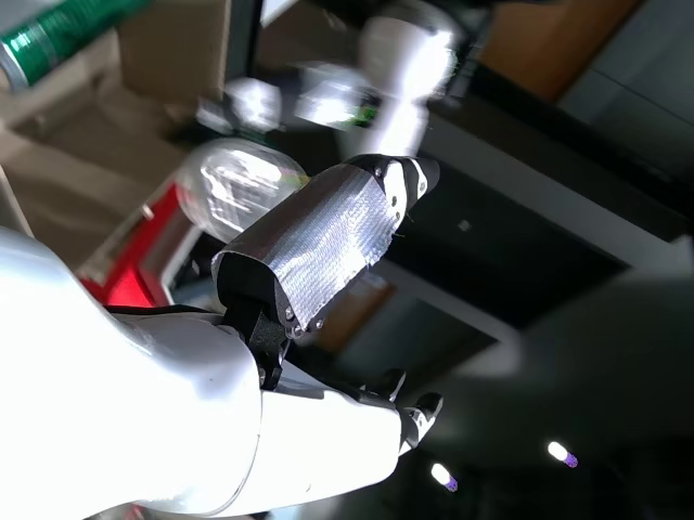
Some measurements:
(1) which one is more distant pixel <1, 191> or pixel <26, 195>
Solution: pixel <26, 195>
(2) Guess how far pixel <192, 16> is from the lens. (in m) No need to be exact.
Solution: 0.31 m
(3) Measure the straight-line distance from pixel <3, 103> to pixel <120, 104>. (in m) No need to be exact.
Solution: 0.08 m
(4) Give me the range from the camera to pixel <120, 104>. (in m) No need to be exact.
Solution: 0.35 m
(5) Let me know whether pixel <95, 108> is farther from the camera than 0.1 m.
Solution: yep
